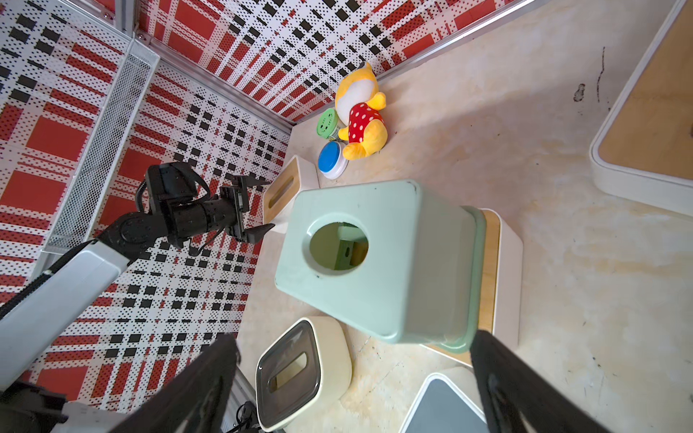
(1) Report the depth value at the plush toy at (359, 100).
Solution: ~483 mm
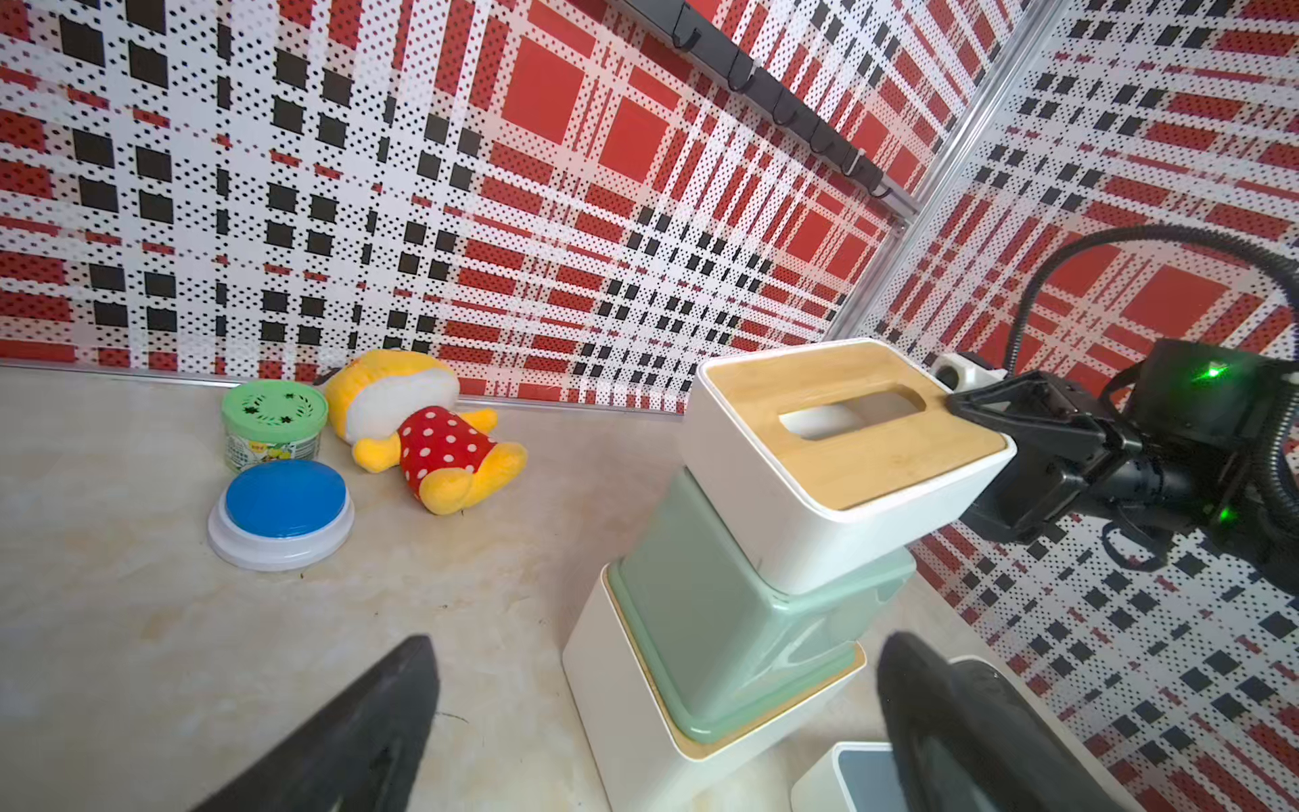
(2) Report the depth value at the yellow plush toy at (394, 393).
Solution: ~426 mm
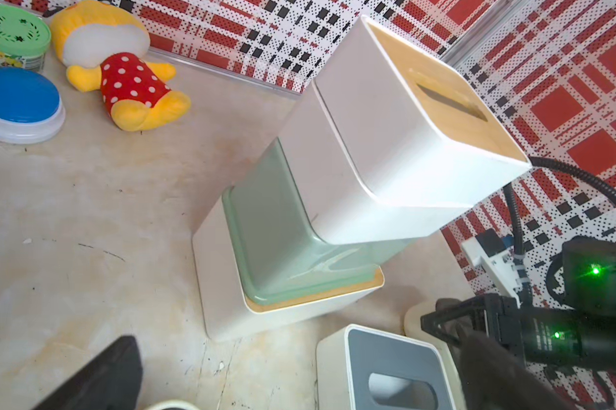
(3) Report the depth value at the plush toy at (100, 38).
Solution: ~420 mm
